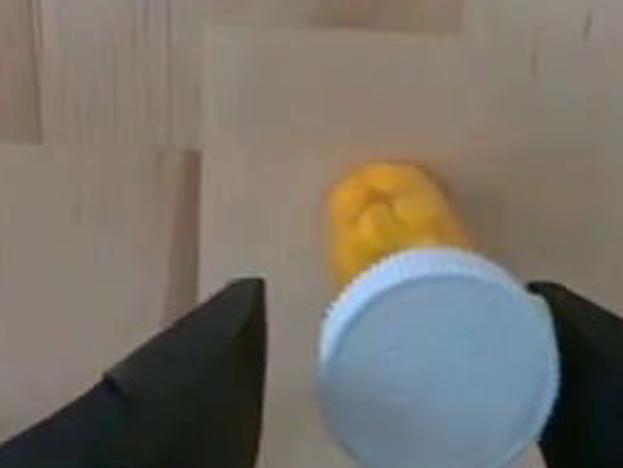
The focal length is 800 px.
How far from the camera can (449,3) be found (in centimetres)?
13.4

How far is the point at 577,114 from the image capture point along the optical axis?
14.1cm

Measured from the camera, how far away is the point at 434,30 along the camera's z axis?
0.14 m

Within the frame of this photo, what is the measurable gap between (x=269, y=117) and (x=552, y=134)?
0.167ft

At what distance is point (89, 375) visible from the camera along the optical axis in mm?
155

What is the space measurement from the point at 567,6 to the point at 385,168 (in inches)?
1.66

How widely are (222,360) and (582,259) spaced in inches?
3.62

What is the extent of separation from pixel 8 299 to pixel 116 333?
21mm

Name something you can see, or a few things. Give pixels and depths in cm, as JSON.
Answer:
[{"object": "orange bottle", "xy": [427, 336], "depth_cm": 7.3}]

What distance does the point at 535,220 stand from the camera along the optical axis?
0.15 meters

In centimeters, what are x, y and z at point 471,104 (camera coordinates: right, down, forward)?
(2.8, -2.3, 14.0)

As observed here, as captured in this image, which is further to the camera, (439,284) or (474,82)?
(474,82)

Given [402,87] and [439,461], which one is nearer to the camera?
[439,461]

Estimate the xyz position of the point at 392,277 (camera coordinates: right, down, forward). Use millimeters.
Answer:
(7, 4, 73)

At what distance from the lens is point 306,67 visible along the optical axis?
0.450 ft

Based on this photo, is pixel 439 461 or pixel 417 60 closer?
pixel 439 461

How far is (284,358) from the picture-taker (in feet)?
0.51

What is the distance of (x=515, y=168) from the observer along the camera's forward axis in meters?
0.14
